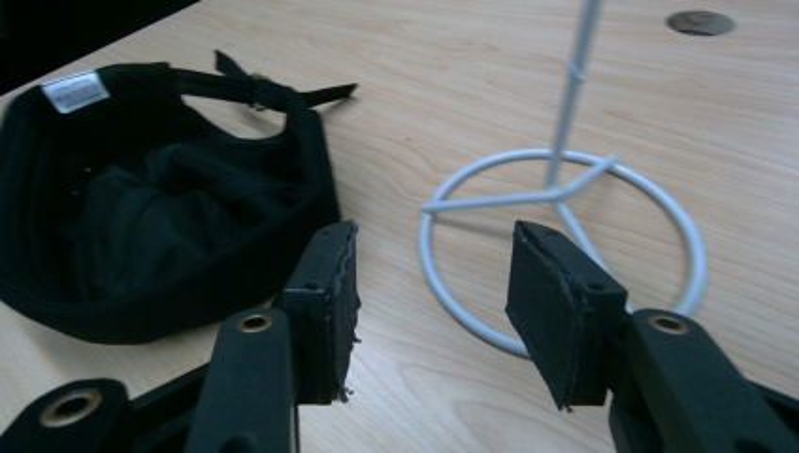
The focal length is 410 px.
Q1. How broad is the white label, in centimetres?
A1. 1.9 cm

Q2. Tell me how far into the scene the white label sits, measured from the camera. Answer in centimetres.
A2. 25.2 cm

